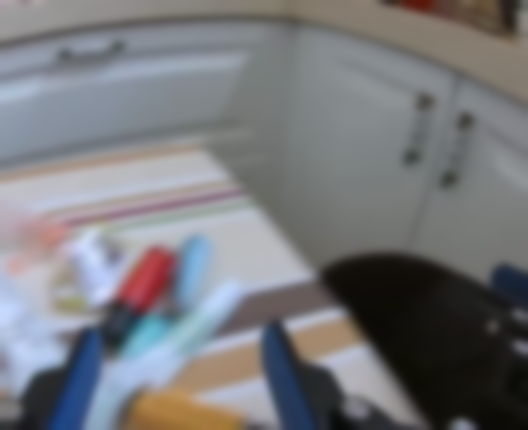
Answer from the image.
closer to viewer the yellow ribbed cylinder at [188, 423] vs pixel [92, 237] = yellow ribbed cylinder at [188, 423]
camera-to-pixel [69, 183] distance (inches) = 13.3
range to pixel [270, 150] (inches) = 35.0
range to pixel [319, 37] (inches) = 27.2
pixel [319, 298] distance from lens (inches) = 9.8
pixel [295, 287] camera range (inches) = 10.1
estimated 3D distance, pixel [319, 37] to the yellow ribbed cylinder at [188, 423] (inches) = 28.0
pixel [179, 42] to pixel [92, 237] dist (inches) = 20.8
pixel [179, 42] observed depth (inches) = 25.2
